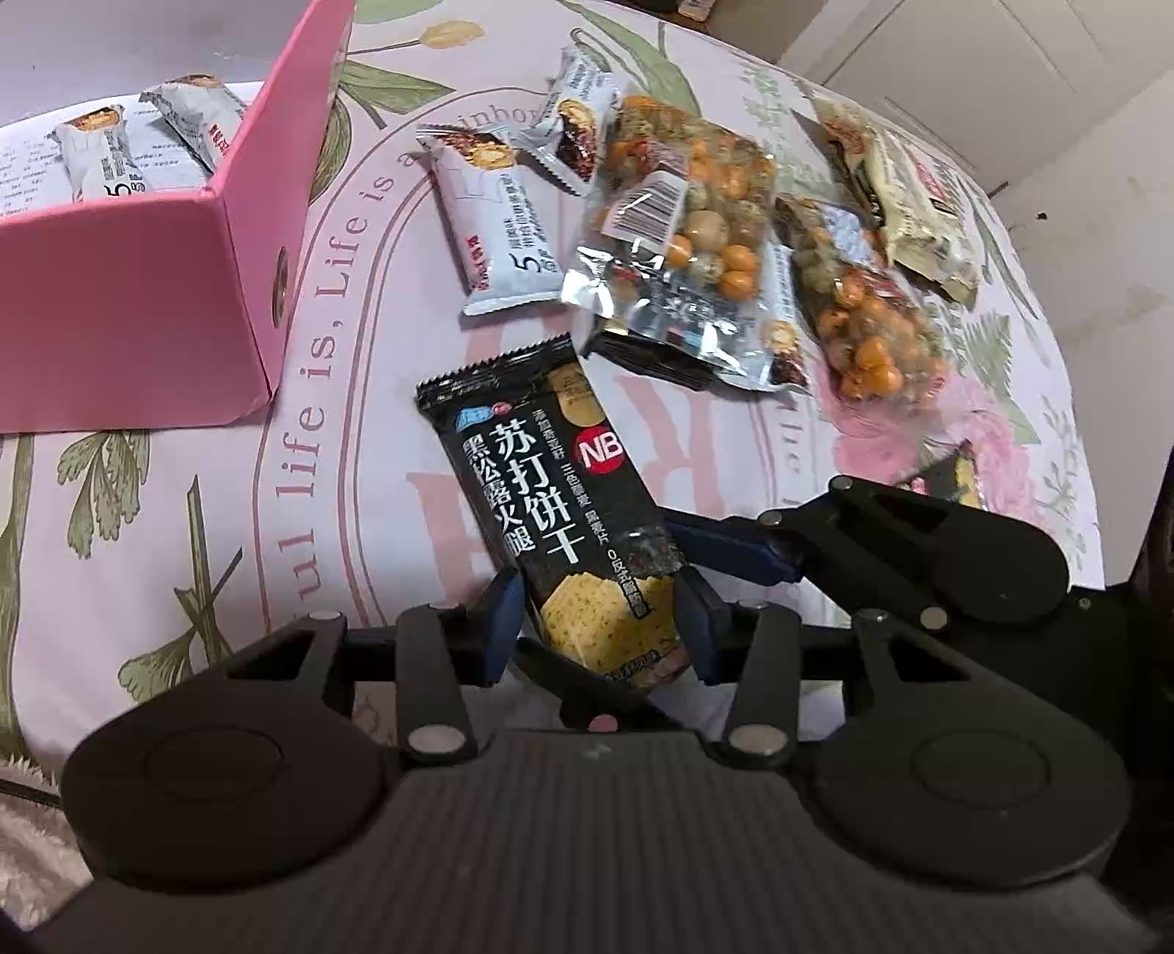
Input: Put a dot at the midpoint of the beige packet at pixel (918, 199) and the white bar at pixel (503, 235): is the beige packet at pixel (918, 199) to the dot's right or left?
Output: right
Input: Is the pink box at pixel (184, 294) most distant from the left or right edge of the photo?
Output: right
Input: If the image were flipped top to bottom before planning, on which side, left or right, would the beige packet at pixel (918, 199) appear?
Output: right
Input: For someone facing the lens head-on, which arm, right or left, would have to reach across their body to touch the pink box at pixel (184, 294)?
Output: left
